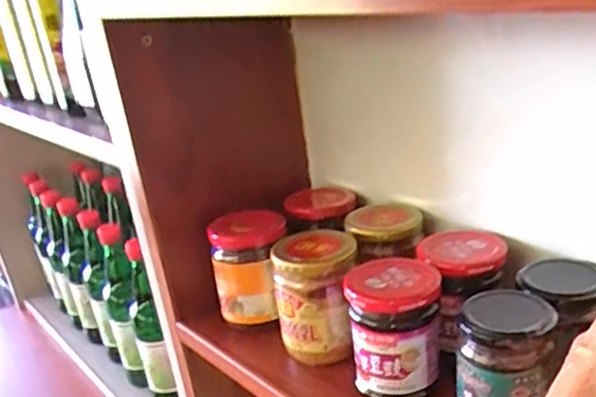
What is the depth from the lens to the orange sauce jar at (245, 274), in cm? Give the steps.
Edge pixels: (245, 210), (245, 326)
Real span across the view ≈ 10.1 cm
Span in the image = 326 - 210 = 116 px
Focal length ≈ 620 px
Depth = focal length * real span / span in the image = 620 * 10.1 / 116 = 54.0 cm
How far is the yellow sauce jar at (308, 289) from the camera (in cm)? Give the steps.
Edge pixels: (313, 229), (313, 365)
Real span across the view ≈ 10.8 cm
Span in the image = 365 - 229 = 136 px
Depth = focal length * real span / span in the image = 620 * 10.8 / 136 = 49.2 cm
